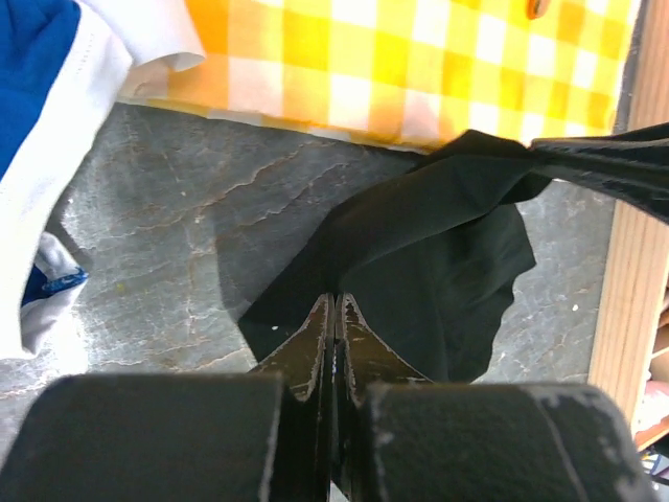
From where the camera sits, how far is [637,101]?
0.347 meters

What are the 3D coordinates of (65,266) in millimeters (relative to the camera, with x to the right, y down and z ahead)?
(-115, 6, 170)

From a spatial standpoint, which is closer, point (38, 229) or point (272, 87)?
point (38, 229)

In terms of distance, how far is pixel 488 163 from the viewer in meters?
0.165

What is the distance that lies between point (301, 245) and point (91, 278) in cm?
10.4

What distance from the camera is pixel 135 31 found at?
0.144 meters

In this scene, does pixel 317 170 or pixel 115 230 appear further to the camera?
pixel 317 170

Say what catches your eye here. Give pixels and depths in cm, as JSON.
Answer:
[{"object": "underwear", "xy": [418, 261], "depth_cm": 26.4}]

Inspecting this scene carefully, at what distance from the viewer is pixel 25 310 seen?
0.160 meters

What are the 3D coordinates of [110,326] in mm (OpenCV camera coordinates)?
(-110, 35, 194)

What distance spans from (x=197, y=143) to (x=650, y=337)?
410mm

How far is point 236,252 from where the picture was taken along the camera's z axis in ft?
0.705

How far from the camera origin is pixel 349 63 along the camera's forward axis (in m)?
0.212

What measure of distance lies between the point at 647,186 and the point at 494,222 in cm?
15.0

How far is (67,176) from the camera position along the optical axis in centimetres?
15.1

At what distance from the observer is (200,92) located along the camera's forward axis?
0.183 metres

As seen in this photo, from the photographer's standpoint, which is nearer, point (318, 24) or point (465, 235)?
point (318, 24)

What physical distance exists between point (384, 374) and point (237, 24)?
175 mm
